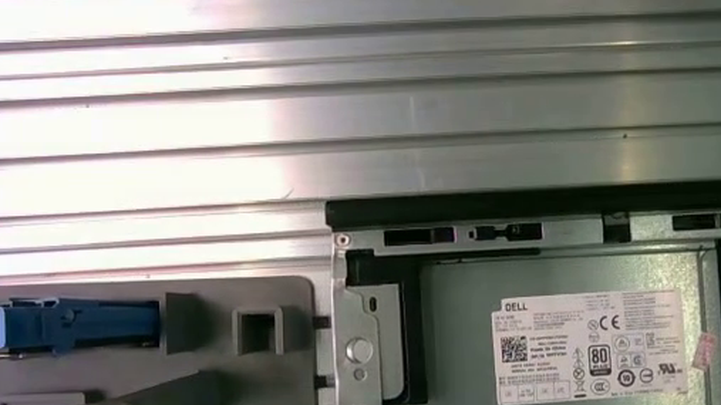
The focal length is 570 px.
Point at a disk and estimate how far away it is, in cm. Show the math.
Pixel: (78, 323)
Edges: (76, 299), (76, 348)
Size in pixels = 348 - 299 = 49 px
Physical size ≈ 2.3 cm
Distance from the camera = focal length * physical size / size in pixels = 570 * 2.3 / 49 = 26.8 cm
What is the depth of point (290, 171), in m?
0.381
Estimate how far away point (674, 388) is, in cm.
22.5
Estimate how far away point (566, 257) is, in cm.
22.4
